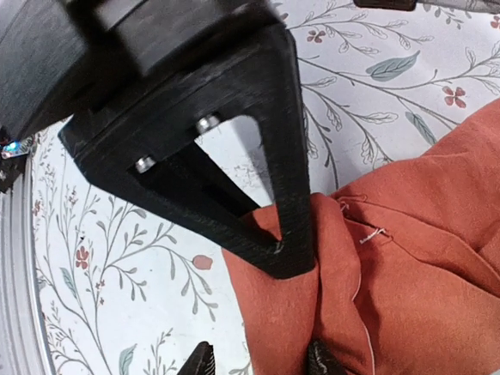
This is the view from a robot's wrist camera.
Query: How far should I advance the hand so its fingertips are level with the cloth at (414,293) in cm?
Result: Around 0.6 centimetres to go.
Query: From the end effector's own viewpoint, up or down to point at the cloth at (414,293)?
Result: It has to go up to point at the cloth at (414,293).
Query: I need to line up with the cloth at (414,293). How far sideways in cm?
Result: 5.5 centimetres to the right.
